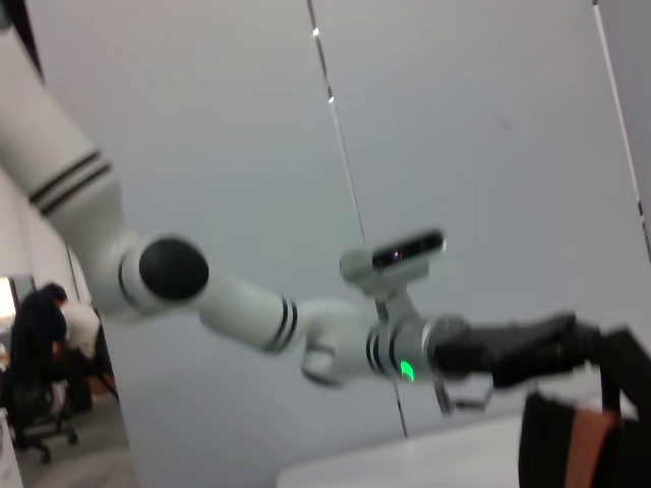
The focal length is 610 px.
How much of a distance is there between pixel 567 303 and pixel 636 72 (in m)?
0.337

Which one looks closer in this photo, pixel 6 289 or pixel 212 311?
pixel 212 311

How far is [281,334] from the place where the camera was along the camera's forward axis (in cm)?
57.4

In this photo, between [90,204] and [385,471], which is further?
[385,471]

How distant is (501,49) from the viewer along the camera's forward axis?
35.03 inches

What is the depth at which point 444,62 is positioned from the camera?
888mm

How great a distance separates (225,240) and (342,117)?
0.802 ft

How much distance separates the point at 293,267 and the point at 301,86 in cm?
26.0

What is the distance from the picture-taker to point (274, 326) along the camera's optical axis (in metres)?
0.568

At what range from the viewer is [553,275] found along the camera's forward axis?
903 mm

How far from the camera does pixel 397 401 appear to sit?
905mm

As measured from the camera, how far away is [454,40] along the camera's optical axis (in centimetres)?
88.7

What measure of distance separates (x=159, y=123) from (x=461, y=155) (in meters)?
0.434

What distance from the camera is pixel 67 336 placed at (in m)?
4.596

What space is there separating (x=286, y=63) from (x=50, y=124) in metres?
0.468

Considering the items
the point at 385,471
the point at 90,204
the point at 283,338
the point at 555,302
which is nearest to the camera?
the point at 90,204

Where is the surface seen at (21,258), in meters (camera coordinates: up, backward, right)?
(-0.107, -5.024, -2.508)

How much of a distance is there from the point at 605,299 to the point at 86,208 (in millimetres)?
734

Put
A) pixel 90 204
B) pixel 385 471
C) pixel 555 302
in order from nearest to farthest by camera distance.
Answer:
pixel 90 204, pixel 385 471, pixel 555 302

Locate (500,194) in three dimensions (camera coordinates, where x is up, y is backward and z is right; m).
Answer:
(0.074, -0.897, 0.245)

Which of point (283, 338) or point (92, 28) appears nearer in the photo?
point (283, 338)

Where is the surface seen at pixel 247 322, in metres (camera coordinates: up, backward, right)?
(-0.070, -0.555, -0.076)

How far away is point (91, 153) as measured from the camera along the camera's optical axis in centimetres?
48.4
